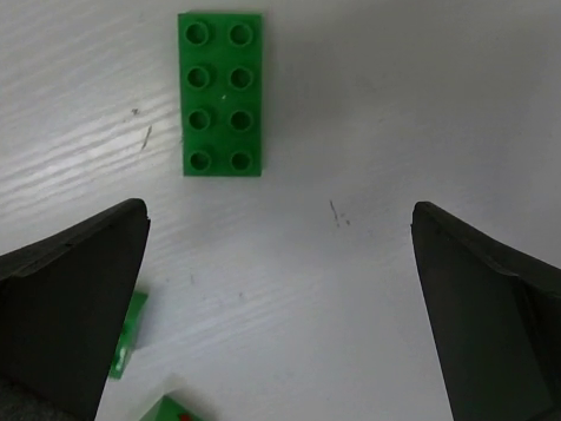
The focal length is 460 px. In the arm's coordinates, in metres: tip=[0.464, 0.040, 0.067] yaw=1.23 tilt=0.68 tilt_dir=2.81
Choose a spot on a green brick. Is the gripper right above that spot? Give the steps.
Green brick: at (218, 44)
Going straight down, the gripper lands at: (282, 176)
Offset right in the image ≈ -0.024 m
Offset up in the image ≈ 0.054 m
Image right, in the arm's axes = (cos(yaw), sin(yaw)) = (cos(1.23), sin(1.23)) = (0.334, 0.942)
Image up, in the arm's axes = (-sin(yaw), cos(yaw)) = (-0.942, 0.334)
Move = offset right × image right + offset up × image up = -0.024 × (0.334, 0.942) + 0.054 × (-0.942, 0.334) = (-0.059, -0.005) m
Goal = tip + move = (0.464, 0.040) + (-0.059, -0.005) = (0.405, 0.035) m
Distance to move = √((-0.059)² + (-0.005)²) = 0.059 m
Lined up (within 0.02 m)? 0.059 ≥ 0.02, so no
